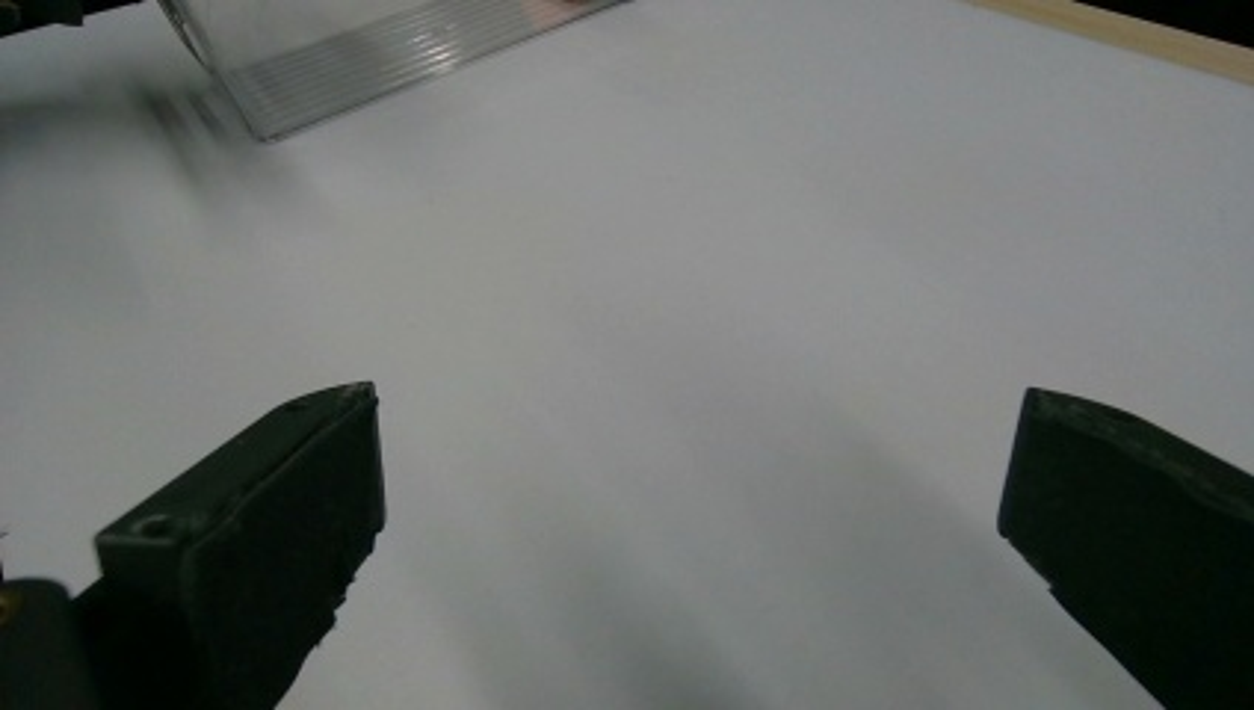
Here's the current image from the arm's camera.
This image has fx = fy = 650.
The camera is 16.5 cm above the tabletop.
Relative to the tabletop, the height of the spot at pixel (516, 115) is 0.0 cm.
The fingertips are 7.5 cm off the tabletop.
